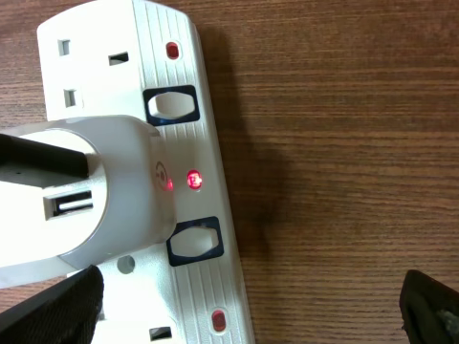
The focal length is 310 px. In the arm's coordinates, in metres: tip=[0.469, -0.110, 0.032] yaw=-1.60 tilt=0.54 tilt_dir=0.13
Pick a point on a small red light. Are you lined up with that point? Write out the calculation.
Small red light: pixel (194, 178)
Going straight down, the gripper lands at: (260, 260)
Error right in the picture: about -0.025 m
Error up in the picture: about 0.034 m
Picture right, in the arm's axes = (cos(yaw), sin(yaw)) = (cos(-1.60), sin(-1.60)) = (-0.029, -1.000)
Picture up, in the arm's axes = (-sin(yaw), cos(yaw)) = (1.000, -0.029)
Move = error right * picture right + error up * picture up = -0.025 * (-0.029, -1.000) + 0.034 * (1.000, -0.029) = (0.035, 0.024) m
New position = tip + move = (0.469, -0.110) + (0.035, 0.024) = (0.504, -0.086) m
Length of the move = sqrt(0.035^2 + 0.024^2) = 0.042 m
Lined up (within 0.02 m)? 0.042 >= 0.02, so no
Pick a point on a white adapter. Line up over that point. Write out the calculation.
White adapter: pixel (31, 233)
Going straight down, the gripper lands at: (260, 260)
Error right in the picture: about -0.061 m
Error up in the picture: about 0.015 m
Picture right, in the arm's axes = (cos(yaw), sin(yaw)) = (cos(-1.60), sin(-1.60)) = (-0.029, -1.000)
Picture up, in the arm's axes = (-sin(yaw), cos(yaw)) = (1.000, -0.029)
Move = error right * picture right + error up * picture up = -0.061 * (-0.029, -1.000) + 0.015 * (1.000, -0.029) = (0.017, 0.061) m
New position = tip + move = (0.469, -0.110) + (0.017, 0.061) = (0.486, -0.049) m
Length of the move = sqrt(0.017^2 + 0.061^2) = 0.063 m
Lined up to begin with (within 0.02 m)? 0.063 >= 0.02, so no
